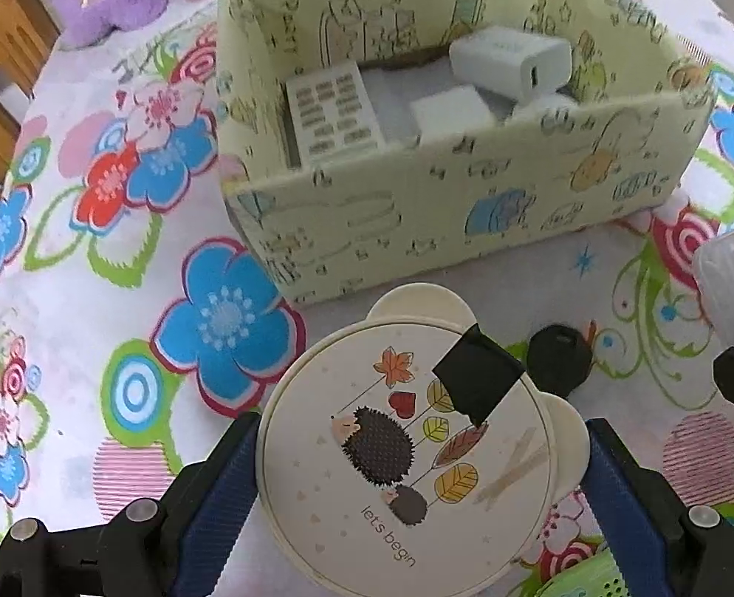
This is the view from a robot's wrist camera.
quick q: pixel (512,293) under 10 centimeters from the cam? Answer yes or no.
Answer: no
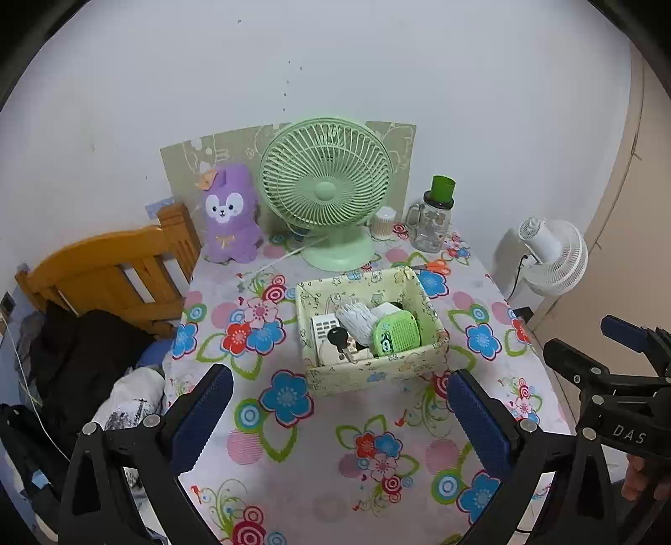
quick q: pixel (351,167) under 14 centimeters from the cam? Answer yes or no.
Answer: no
